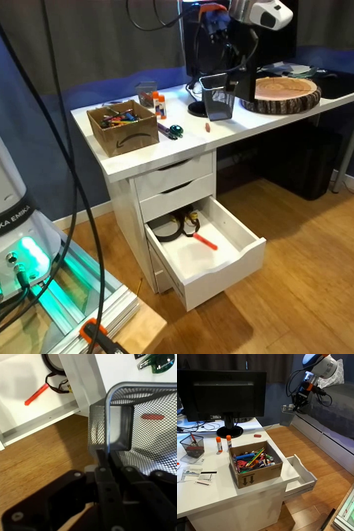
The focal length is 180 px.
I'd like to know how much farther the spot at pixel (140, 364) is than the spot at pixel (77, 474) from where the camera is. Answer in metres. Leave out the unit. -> 0.292
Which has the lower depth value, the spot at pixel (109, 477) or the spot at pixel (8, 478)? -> spot at pixel (109, 477)
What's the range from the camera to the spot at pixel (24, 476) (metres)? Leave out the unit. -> 1.120
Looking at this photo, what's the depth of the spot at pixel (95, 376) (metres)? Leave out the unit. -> 0.422
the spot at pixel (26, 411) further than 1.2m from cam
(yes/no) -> no
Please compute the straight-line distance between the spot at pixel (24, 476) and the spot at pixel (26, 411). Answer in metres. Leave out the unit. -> 0.554
